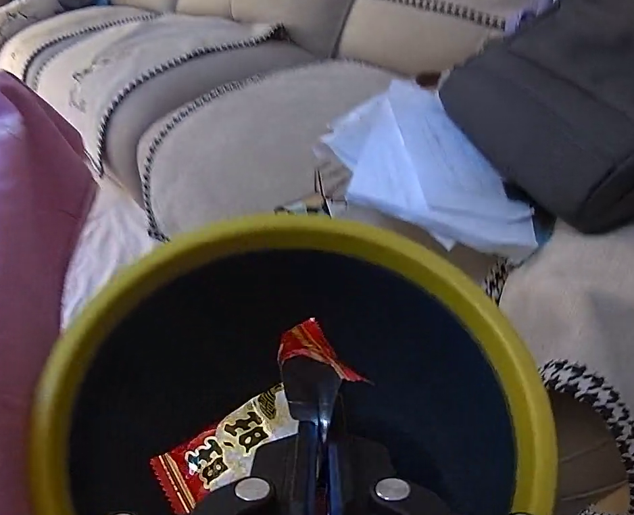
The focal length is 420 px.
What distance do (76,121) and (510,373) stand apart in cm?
98.1

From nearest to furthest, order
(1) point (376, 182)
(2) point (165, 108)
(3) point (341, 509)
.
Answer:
1. (3) point (341, 509)
2. (1) point (376, 182)
3. (2) point (165, 108)

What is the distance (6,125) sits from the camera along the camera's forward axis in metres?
0.23

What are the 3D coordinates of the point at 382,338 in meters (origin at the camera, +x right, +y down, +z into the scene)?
(0.039, 0.048, 0.242)

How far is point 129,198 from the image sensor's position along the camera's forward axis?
0.87m

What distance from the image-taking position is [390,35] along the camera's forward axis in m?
0.85

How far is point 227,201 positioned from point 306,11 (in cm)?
69.1

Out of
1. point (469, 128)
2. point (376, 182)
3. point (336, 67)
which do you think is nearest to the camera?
point (376, 182)

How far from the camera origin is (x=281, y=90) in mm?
712

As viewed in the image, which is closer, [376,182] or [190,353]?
[190,353]

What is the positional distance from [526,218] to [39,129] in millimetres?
486

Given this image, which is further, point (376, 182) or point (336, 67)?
point (336, 67)

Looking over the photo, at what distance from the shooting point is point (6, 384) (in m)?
0.13

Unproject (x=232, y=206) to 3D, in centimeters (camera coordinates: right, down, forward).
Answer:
(-11.7, -7.3, 57.4)

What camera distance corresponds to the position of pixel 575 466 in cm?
39.0

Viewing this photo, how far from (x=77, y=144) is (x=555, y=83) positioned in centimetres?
52.3

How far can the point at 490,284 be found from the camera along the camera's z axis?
45.3 centimetres

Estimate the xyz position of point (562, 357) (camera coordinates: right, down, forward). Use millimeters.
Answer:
(183, 70, 264)

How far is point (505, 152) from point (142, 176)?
59.4cm

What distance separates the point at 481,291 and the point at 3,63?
6.515ft

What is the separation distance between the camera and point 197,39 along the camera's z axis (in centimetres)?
90.4

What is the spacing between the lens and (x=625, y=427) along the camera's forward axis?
211 mm

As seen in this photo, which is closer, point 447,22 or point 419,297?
point 419,297
